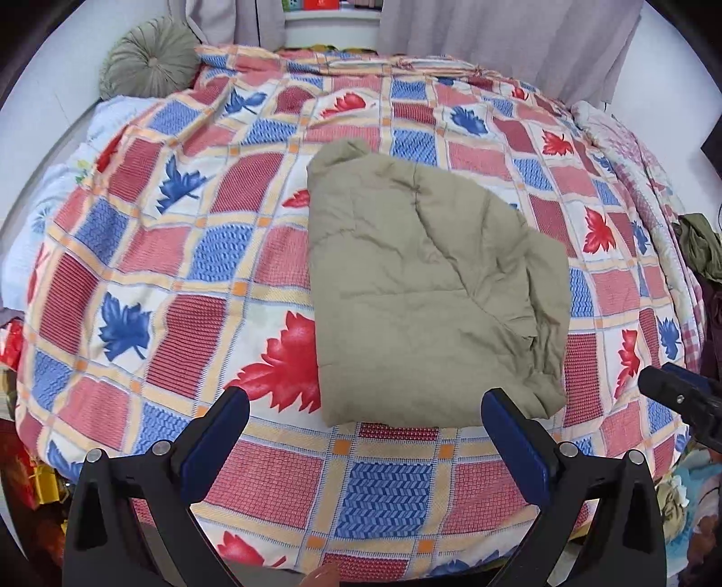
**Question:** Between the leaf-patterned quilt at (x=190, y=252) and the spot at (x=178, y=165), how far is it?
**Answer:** 22.3 centimeters.

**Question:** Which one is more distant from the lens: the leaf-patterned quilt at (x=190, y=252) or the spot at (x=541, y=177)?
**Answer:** The spot at (x=541, y=177).

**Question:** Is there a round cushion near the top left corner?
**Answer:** Yes, a greenish-grey one.

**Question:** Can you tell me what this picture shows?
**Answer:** A robot's gripper is held over a bed with a colorful checked, leaf-patterned cover and a piece of khaki fabric lying on it.

